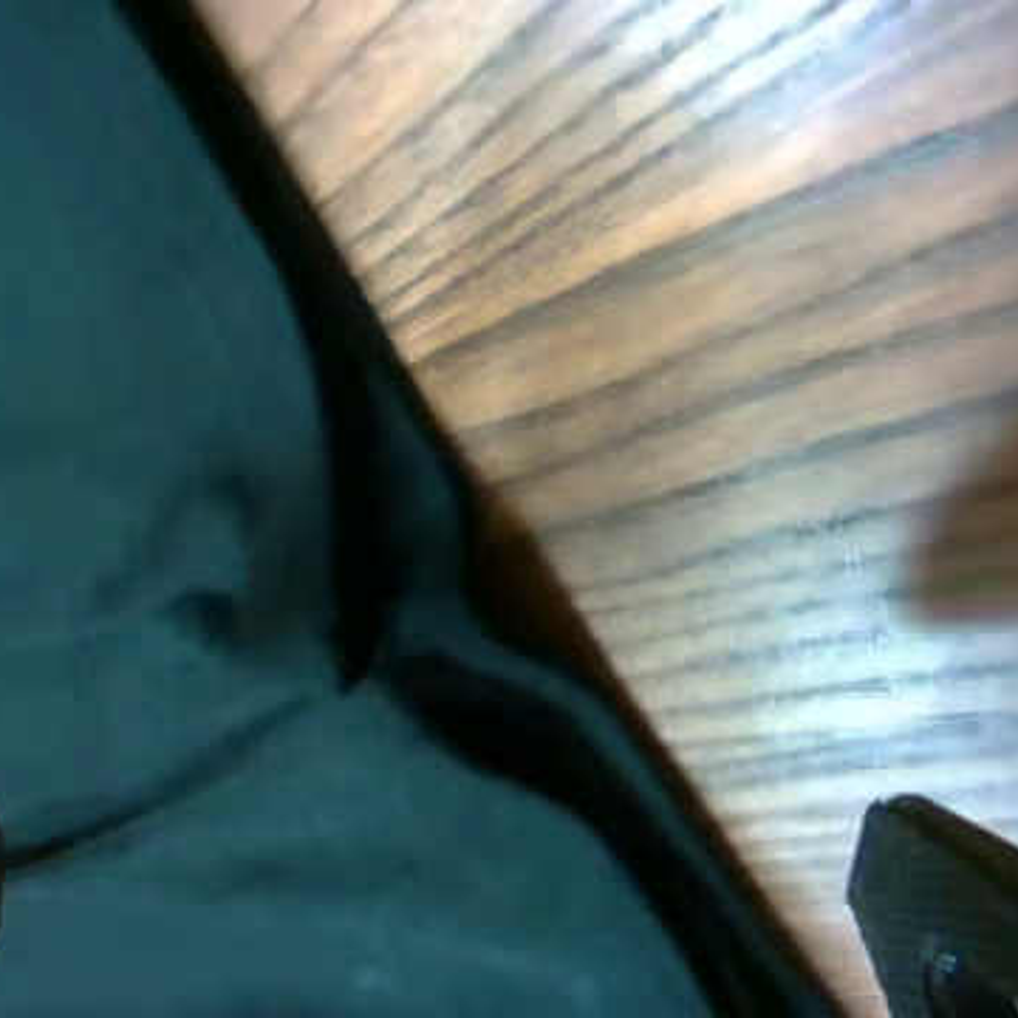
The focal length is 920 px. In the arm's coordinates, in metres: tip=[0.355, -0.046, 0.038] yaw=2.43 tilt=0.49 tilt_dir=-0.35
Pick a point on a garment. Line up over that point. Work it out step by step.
Garment: pixel (18, 535)
Going straight down, the gripper lands at: (573, 593)
Gap right in the picture ≈ -0.116 m
Gap up in the picture ≈ -0.029 m, ignoring height (the point only appears above the landing spot because of the viewpoint)
Picture right, in the arm's axes = (cos(yaw), sin(yaw)) = (cos(2.43), sin(2.43)) = (-0.757, 0.653)
Picture up, in the arm's axes = (-sin(yaw), cos(yaw)) = (-0.653, -0.757)
Move = gap right × picture right + gap up × picture up = -0.116 × (-0.757, 0.653) + (-0.029) × (-0.653, -0.757) = (0.107, -0.054) m
Goal = tip + move = (0.355, -0.046) + (0.107, -0.054) = (0.462, -0.100) m
Distance to move = √(0.107² + (-0.054)²) = 0.120 m
Lined up to begin with (within 0.02 m)? 0.120 ≥ 0.02, so no
